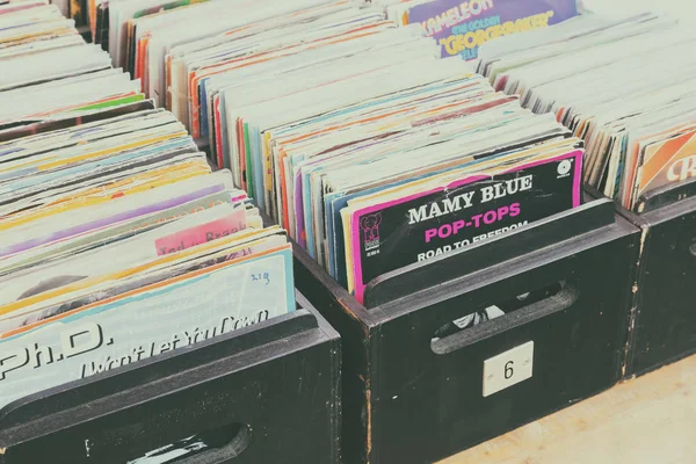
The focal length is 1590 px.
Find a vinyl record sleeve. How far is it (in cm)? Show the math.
Position in the image: (459, 215)
Endpoints: (350, 252), (580, 173)
Apparent size = sqrt((580 - 350)**2 + (252 - 173)**2) = 243 px
Physical size ~ 16.0 cm
Distance from the camera = focal length * physical size / apparent size = 1590 * 16.0 / 243 = 104.7 cm
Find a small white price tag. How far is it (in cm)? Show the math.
Position in the image: (508, 369)
Endpoints: (484, 388), (533, 349)
Apparent size = sqrt((533 - 484)**2 + (388 - 349)**2) = 63 px
Physical size ~ 4.3 cm
Distance from the camera = focal length * physical size / apparent size = 1590 * 4.3 / 63 = 108.5 cm
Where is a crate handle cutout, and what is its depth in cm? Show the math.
Position in the image: (504, 318)
Endpoints: (430, 345), (578, 288)
Apparent size = sqrt((578 - 430)**2 + (345 - 288)**2) = 159 px
Physical size ~ 10.9 cm
Distance from the camera = focal length * physical size / apparent size = 1590 * 10.9 / 159 = 109.0 cm
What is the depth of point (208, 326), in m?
0.991
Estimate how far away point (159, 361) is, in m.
0.959
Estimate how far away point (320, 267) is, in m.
1.056
